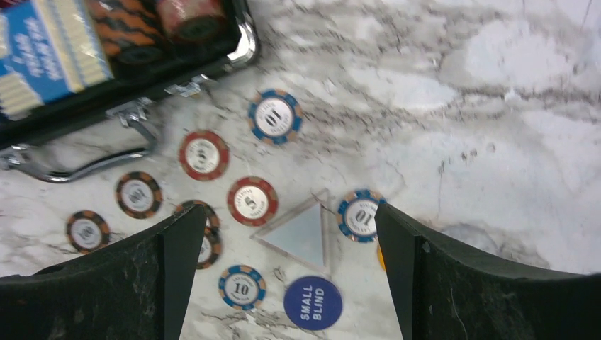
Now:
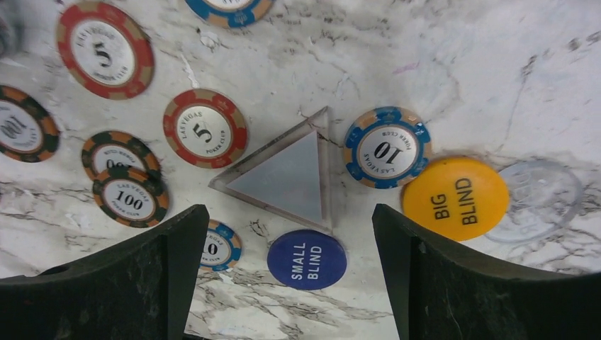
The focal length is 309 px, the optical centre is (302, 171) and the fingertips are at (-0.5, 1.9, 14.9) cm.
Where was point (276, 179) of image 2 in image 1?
[294, 234]
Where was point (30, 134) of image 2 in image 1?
[145, 201]
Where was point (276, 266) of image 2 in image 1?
[289, 307]
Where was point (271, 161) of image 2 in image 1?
[291, 222]
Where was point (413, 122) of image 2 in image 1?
[379, 198]
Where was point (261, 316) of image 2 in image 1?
out of view
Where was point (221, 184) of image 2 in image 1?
[257, 237]
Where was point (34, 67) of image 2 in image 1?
[161, 162]
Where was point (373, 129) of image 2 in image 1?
[354, 202]
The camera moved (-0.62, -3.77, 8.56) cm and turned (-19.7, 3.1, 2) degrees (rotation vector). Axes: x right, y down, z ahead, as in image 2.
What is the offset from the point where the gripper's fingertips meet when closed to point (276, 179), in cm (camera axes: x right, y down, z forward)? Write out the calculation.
In image 1: (294, 234)
Lens distortion: small
With the camera's turn undone = (294, 234) rotated by (19.7, -3.1, -2) degrees = (278, 127)
Disparity in y = 127 − 179 = -52 px
Pixels from centre = 127 − 171 = -44 px
Depth = (focal length × move down − pixels from centre × move ahead) ÷ disparity = (309 × (-3.77) − (-44) × 8.56) ÷ (-52) = (-1164.93 − (-376.64)) ÷ (-52) = -788.29 ÷ (-52) = 15.2 cm
Right of the camera = (x − centre x) × depth ÷ focal length = (276 − 302) × 15.2 ÷ 309 = -1.3 cm
Down from the camera = (y − centre y) × depth ÷ focal length = (179 − 171) × 15.2 ÷ 309 = 0.4 cm
From the fingertips = (right, down, depth) − fingertips = (-1.3, 0.4, 15.2) − (-0.5, 1.9, 14.9) = (-0.8, -1.5, 0.3) cm
Is that point where the fingertips would close? maybe
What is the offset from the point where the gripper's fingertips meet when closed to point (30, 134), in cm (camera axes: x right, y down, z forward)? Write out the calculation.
In image 1: (145, 201)
Lens distortion: small
With the camera's turn undone = (145, 201) rotated by (19.7, -3.1, -2) degrees = (118, 99)
Disparity in x = 118 − 30 = 88 px
Pixels from centre = 118 − 302 = -184 px
Depth = (focal length × move right − pixels from centre × move ahead) ÷ disparity = (309 × (-0.62) − (-184) × 8.56) ÷ 88 = (-191.58 − (-1575.04)) ÷ 88 = 1383.46 ÷ 88 = 15.7 cm
Right of the camera ≈ -14.0 cm
Down from the camera ≈ -1.9 cm
From the fingertips = (right, down, depth) − fingertips = (-14.0, -1.9, 15.7) − (-0.5, 1.9, 14.9) = (-13.5, -3.8, 0.8) cm
Is that point where the fingertips would close? no
